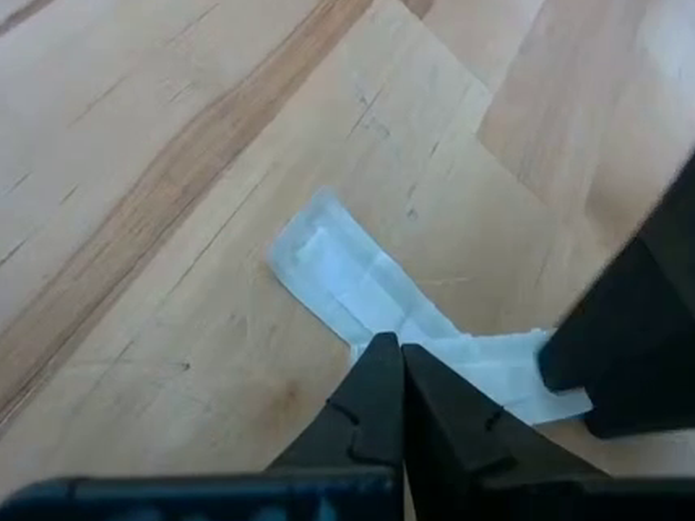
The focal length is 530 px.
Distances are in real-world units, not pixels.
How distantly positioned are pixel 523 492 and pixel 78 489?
37mm

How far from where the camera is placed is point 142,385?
0.123 m

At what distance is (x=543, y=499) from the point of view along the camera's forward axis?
44 millimetres

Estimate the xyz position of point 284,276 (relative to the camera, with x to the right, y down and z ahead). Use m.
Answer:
(-0.017, 0.005, 0.144)

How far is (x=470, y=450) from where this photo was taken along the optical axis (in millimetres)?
64

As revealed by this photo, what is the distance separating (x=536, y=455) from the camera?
0.062 meters

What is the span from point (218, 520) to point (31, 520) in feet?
0.042

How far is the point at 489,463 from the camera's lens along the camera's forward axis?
0.060 meters

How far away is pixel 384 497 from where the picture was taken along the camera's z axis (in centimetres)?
3.5

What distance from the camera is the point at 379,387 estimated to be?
83 millimetres

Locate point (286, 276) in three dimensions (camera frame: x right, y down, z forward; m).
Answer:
(-0.017, 0.005, 0.145)

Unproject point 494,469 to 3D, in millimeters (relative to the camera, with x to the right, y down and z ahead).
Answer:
(17, 24, 59)

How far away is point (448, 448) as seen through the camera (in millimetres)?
69

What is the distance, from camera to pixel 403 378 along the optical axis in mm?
88
